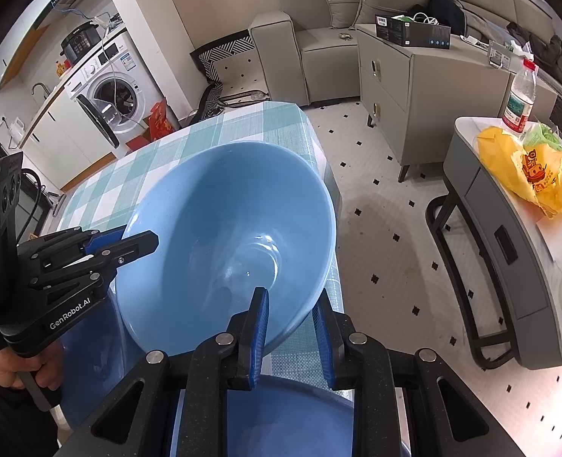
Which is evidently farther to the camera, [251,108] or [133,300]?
[251,108]

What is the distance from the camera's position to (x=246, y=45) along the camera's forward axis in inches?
51.82

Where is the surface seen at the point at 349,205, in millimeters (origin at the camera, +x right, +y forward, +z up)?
(226, 750, 76)

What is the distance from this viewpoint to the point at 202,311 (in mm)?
190

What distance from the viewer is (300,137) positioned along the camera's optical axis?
303 millimetres

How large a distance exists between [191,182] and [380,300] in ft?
1.870

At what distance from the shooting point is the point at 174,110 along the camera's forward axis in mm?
1244

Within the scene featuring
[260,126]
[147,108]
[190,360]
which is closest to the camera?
[190,360]

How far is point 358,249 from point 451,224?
344 millimetres

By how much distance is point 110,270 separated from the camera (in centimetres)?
12.3

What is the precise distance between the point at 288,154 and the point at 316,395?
14.7cm

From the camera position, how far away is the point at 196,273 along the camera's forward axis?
20.8 centimetres

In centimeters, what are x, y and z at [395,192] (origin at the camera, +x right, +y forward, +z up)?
(39.9, 73.2, 12.8)

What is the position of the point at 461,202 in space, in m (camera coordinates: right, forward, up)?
(0.434, 0.432, 0.069)

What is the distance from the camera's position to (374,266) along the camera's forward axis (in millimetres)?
628

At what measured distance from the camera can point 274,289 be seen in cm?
18.9

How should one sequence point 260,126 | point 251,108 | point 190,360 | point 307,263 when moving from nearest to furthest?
1. point 190,360
2. point 307,263
3. point 260,126
4. point 251,108

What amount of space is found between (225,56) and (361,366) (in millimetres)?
1940

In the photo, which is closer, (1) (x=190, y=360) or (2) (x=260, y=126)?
(1) (x=190, y=360)

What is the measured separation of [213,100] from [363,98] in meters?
1.125

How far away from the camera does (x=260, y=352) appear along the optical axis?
8.1 cm

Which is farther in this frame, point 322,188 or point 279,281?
point 279,281

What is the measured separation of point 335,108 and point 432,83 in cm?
73.0
